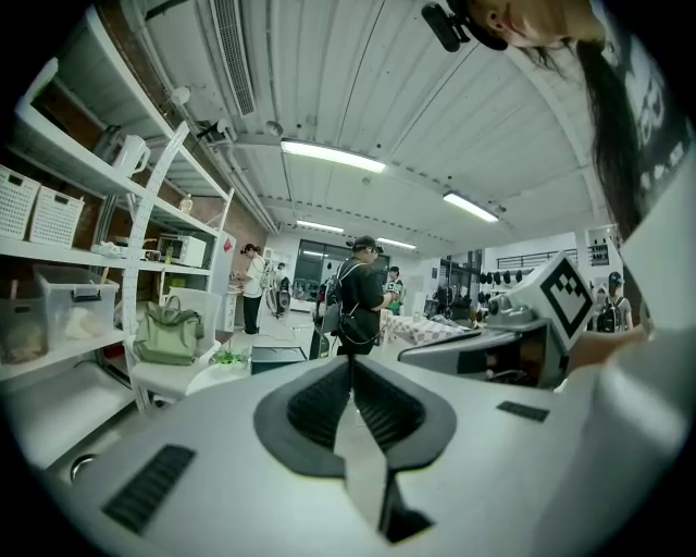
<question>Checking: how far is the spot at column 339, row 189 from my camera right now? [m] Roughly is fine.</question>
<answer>2.87 m</answer>
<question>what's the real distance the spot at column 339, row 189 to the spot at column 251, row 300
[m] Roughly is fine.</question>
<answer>2.52 m</answer>
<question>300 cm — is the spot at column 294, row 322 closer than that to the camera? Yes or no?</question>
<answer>no</answer>
